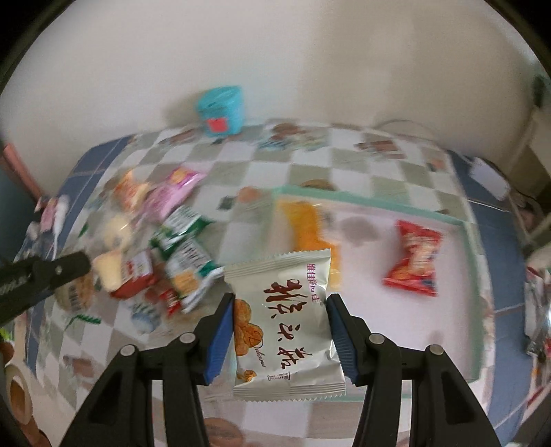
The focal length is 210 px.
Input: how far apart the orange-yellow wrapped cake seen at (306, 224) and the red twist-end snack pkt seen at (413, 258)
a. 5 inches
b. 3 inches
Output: a. 5 inches
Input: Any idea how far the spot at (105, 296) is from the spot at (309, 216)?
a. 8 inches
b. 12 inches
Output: b. 12 inches
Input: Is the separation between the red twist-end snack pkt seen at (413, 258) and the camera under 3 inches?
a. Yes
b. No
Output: b. No
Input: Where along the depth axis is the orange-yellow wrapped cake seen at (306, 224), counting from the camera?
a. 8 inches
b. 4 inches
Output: a. 8 inches
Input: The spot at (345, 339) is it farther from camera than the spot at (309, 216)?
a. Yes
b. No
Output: b. No
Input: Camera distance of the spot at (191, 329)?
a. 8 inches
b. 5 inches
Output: a. 8 inches
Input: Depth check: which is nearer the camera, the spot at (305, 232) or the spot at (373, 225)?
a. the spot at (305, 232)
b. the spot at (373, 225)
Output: a. the spot at (305, 232)
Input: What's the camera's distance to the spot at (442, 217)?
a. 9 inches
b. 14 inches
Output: a. 9 inches
